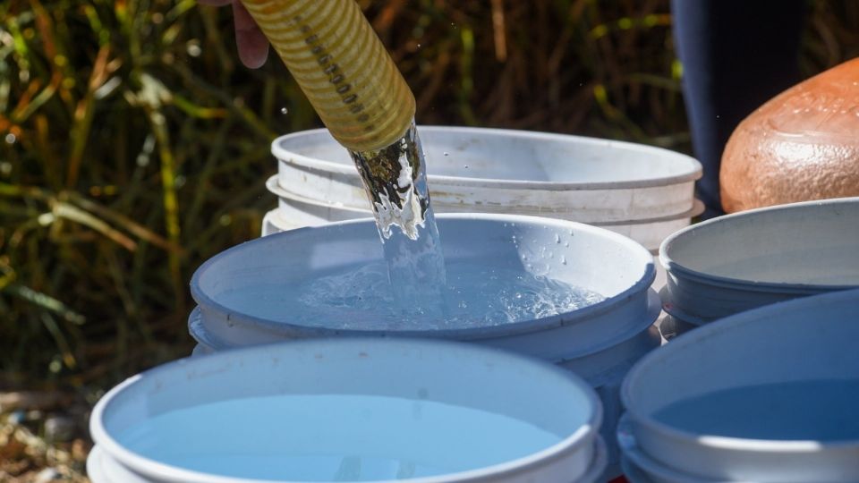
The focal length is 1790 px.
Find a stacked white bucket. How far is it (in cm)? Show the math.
Location: (498, 180)
Edges: (273, 176), (692, 187)
Span in pixels = √((692 − 273)² + (187 − 176)²) = 419 px
True span ≈ 31.3 cm
Depth = focal length × true span ÷ span in pixels = 1790 × 31.3 ÷ 419 = 133.7 cm
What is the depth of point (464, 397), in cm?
94.8
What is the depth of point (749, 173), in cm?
127.9
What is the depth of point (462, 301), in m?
1.210
